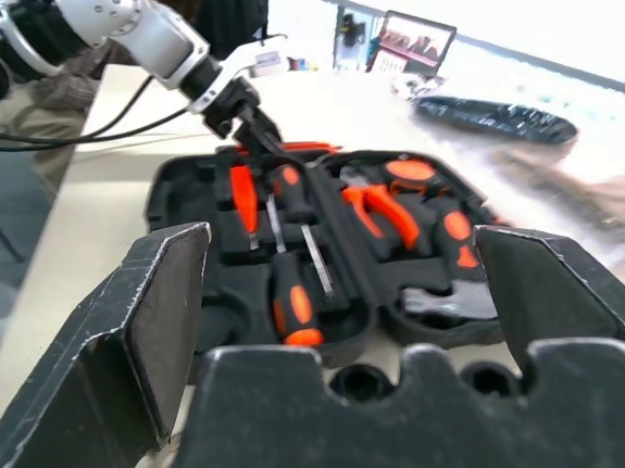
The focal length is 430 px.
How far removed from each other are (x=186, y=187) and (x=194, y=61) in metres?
0.12

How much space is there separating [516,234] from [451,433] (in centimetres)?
5.5

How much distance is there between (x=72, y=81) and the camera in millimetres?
1063

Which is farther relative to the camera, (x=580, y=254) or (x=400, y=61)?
(x=400, y=61)

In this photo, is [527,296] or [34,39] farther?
[34,39]

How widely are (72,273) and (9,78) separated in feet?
0.61

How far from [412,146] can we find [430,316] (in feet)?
1.09

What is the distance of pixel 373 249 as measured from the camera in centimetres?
32.4

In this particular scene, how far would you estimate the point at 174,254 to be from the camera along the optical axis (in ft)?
0.26

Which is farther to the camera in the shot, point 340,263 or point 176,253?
point 340,263

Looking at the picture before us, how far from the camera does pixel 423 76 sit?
0.85 metres

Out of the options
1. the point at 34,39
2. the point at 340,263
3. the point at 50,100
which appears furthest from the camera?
the point at 50,100

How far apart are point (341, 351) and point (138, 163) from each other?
317mm

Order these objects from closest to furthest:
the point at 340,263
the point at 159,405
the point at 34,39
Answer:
the point at 159,405
the point at 340,263
the point at 34,39

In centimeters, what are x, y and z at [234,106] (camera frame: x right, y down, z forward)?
(-7.6, -12.4, 41.2)

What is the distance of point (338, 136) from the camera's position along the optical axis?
1.831 feet

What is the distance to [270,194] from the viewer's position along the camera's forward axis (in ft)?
1.26

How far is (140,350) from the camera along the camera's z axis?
0.207ft

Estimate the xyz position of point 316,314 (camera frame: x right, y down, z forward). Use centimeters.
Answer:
(0.3, 5.1, 27.5)

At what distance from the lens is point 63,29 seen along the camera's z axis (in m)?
0.35

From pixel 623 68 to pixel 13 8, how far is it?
1028 mm

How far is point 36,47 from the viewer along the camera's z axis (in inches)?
13.93

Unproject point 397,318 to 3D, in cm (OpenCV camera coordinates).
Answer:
(5.3, 5.2, 26.6)
